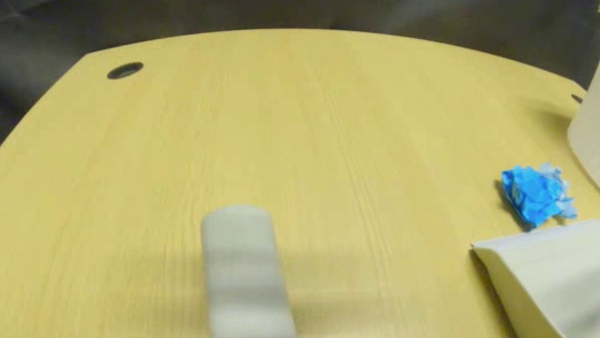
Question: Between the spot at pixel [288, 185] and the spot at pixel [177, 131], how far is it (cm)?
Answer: Estimated: 12.9 centimeters.

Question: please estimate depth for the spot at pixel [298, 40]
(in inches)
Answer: Looks like 19.2 inches.

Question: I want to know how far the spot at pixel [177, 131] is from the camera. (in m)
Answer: Roughly 0.286 meters.

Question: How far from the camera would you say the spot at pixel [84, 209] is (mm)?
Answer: Approximately 211 millimeters.

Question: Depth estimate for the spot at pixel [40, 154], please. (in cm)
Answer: Looks like 26.1 centimeters.

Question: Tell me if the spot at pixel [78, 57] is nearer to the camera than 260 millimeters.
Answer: no

